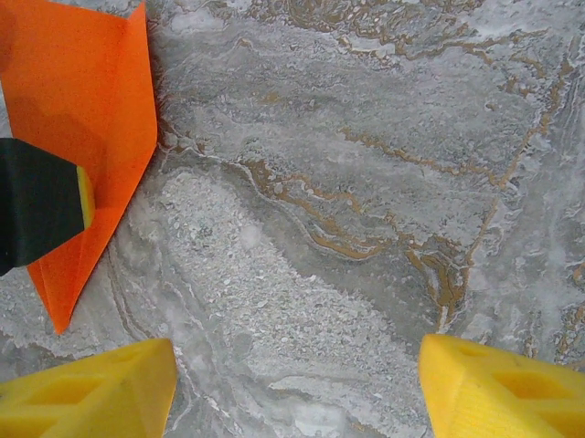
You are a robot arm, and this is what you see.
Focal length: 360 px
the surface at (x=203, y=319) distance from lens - 0.190 meters
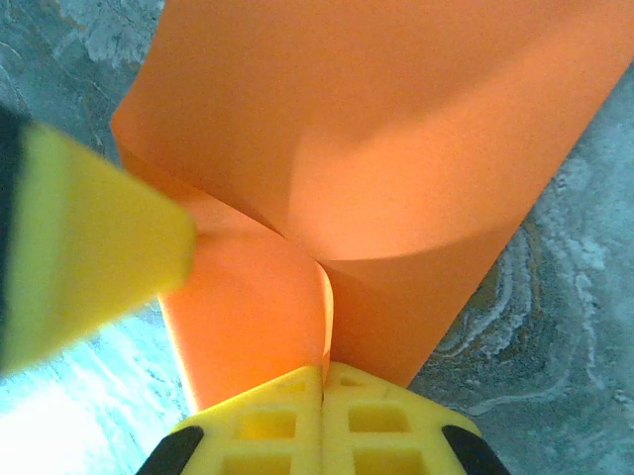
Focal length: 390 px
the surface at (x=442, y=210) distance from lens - 0.079 meters
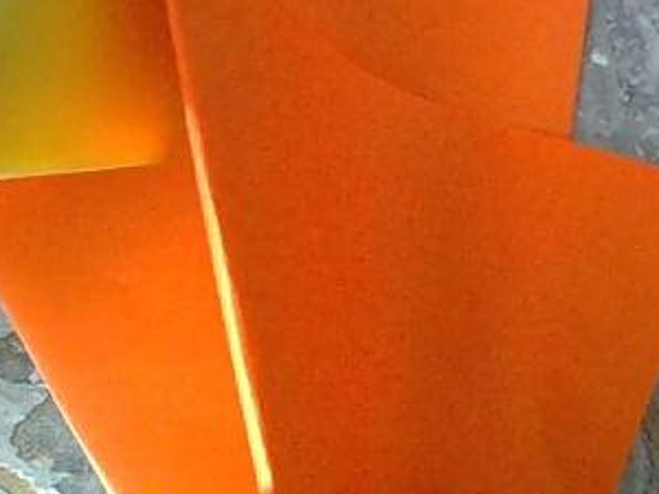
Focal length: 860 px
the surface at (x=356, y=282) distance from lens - 0.092 meters
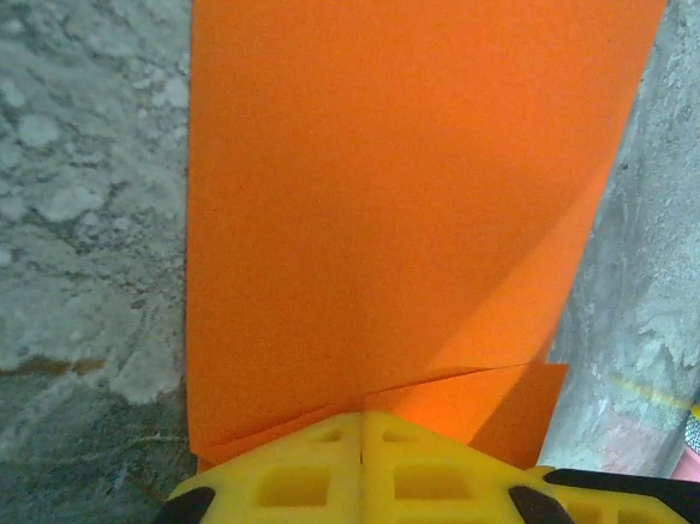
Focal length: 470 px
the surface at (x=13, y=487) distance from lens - 0.057 meters
